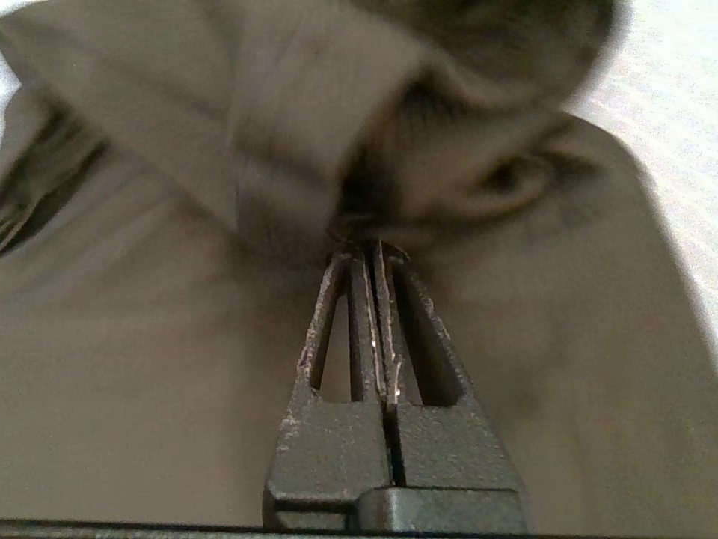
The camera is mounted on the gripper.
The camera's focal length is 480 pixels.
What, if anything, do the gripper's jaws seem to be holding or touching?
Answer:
A fold of dark fabric
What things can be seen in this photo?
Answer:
A dark gripper, a crumpled brownish-grey piece of fabric and a pale surface beneath it are in view.
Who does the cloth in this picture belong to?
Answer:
I can't tell who owns the cloth from this photo.
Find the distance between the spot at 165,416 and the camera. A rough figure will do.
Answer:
The spot at 165,416 lies at roughly 0.15 metres from the camera.
